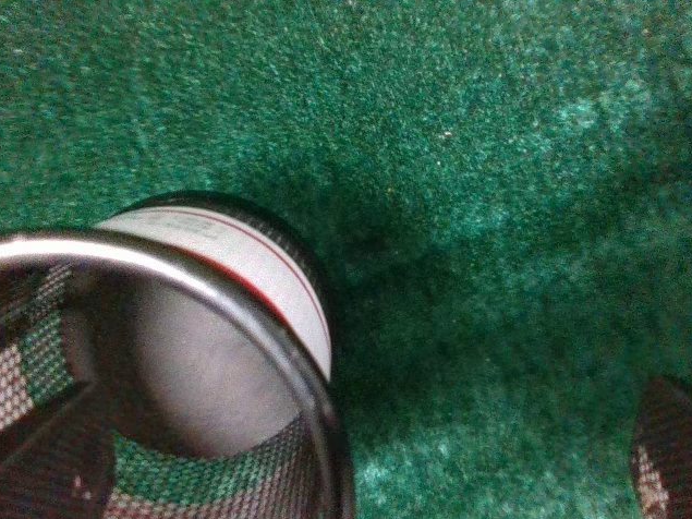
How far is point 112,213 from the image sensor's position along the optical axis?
7.81 inches

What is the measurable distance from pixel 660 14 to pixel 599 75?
24 mm

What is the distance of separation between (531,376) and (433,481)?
0.152 feet

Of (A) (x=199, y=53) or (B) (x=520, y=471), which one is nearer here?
(A) (x=199, y=53)

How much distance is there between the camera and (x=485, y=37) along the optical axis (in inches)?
7.54

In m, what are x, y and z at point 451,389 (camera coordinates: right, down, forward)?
(0.033, 0.041, 0.209)

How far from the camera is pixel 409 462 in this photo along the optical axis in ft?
0.698

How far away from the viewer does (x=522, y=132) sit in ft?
0.642

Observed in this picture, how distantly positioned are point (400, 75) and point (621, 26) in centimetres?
6.5

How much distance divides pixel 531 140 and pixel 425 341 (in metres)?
0.069

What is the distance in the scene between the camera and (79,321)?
0.632 ft

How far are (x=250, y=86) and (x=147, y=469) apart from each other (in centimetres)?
11.4

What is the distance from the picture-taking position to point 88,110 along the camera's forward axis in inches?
7.63

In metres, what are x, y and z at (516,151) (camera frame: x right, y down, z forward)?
(0.050, -0.032, 0.197)

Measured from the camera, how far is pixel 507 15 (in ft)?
0.625

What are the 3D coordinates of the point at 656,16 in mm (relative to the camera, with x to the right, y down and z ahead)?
(89, -70, 191)

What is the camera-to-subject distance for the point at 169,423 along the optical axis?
200 mm

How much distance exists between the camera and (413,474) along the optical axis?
0.213 metres

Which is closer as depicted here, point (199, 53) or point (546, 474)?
point (199, 53)
